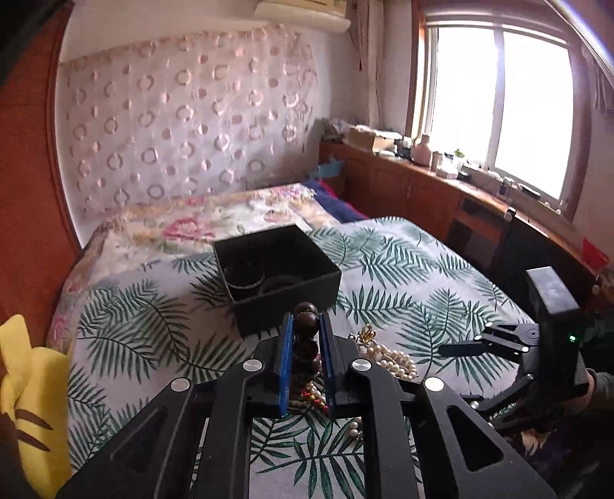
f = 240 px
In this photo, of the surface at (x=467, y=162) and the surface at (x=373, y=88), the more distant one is the surface at (x=373, y=88).
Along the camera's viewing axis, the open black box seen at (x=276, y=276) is 33 cm out.
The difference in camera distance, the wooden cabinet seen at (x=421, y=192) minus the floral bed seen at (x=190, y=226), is 30 cm.
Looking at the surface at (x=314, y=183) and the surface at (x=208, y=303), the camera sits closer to the surface at (x=208, y=303).
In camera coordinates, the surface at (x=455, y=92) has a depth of 125 cm.
